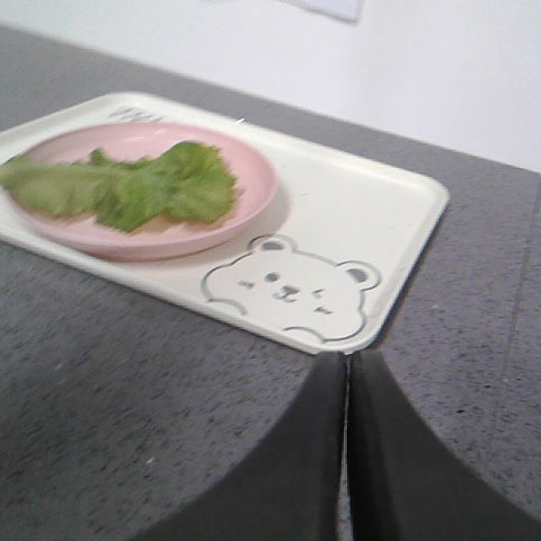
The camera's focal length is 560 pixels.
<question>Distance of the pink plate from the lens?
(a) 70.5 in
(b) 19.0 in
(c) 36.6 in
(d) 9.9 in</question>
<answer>b</answer>
